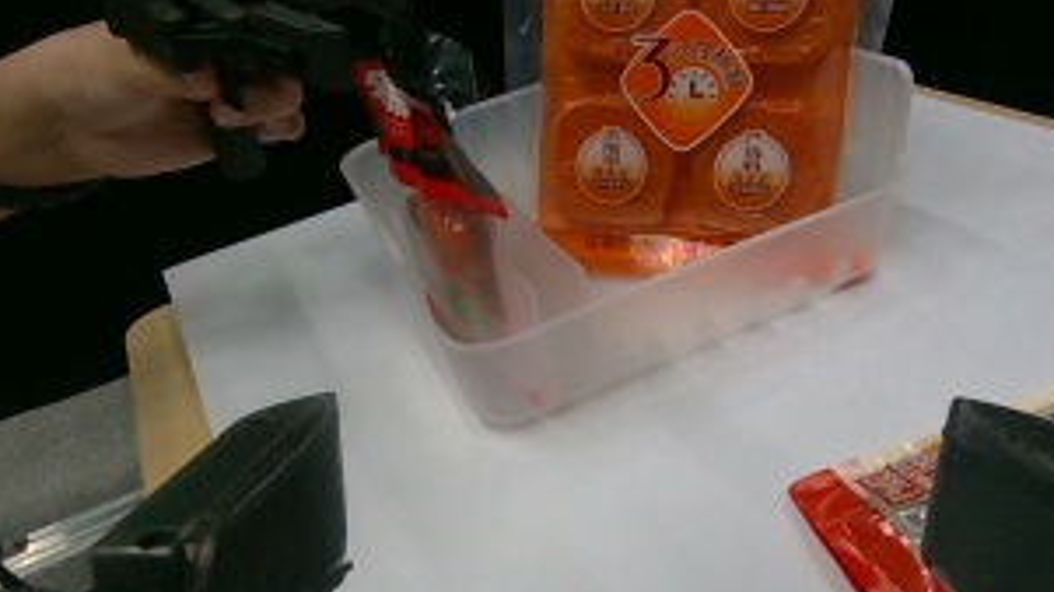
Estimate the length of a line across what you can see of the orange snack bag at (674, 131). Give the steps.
True size ≈ 14.3 cm
Endpoints: (544, 131), (842, 131)
Apparent size = 842 − 544 = 298 px
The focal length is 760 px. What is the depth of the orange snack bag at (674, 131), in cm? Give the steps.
Depth = focal length × true size / apparent size = 760 × 14.3 / 298 = 36.5 cm
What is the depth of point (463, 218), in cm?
29.2
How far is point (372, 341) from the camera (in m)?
0.40
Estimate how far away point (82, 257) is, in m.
1.24
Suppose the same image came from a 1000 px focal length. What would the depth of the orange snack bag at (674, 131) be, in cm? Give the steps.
Depth = focal length × true size / apparent size = 1000 × 14.3 / 298 = 48.0 cm
